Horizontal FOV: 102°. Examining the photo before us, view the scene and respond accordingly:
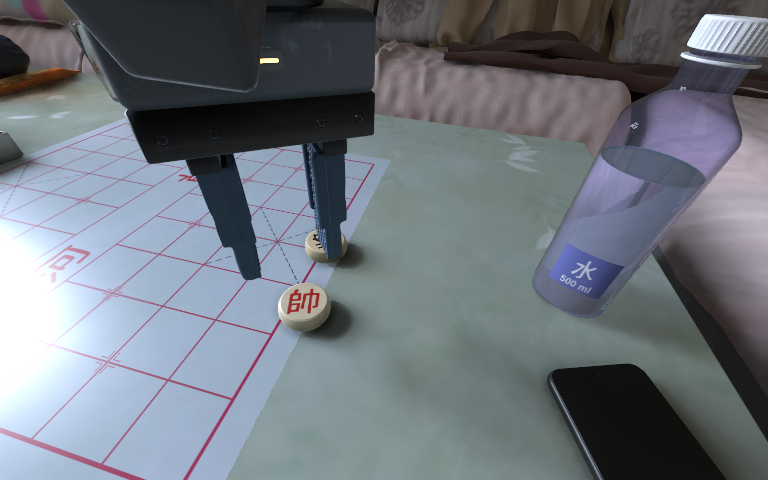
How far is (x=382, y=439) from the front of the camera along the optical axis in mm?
188

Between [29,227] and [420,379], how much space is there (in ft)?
1.346

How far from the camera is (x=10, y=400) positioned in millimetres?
193

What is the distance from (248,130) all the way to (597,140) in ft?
3.004

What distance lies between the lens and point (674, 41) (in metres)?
0.972

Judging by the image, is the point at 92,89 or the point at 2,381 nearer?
the point at 2,381

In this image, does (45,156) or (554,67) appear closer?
(45,156)

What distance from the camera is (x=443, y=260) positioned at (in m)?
0.310

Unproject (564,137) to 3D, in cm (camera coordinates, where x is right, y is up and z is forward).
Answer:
(46.6, 26.5, 80.4)

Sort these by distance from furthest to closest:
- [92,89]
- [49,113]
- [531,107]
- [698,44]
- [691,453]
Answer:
[531,107], [92,89], [49,113], [691,453], [698,44]

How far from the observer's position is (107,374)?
20.8 cm

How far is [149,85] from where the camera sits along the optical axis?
105mm

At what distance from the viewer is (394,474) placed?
17.5 cm

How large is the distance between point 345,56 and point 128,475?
0.239 meters

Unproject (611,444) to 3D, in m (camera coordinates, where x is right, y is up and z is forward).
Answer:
(0.135, -0.121, 0.184)

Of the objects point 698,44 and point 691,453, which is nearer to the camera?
point 698,44

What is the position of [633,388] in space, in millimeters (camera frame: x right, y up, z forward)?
(169, -101, 211)

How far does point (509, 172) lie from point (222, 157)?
413 millimetres

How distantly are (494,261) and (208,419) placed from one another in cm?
26.5

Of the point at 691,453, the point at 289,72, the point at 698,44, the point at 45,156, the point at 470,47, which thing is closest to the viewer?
the point at 289,72

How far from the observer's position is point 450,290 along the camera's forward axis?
280 mm

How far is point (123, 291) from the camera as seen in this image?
260mm

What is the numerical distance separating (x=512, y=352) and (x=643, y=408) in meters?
0.082
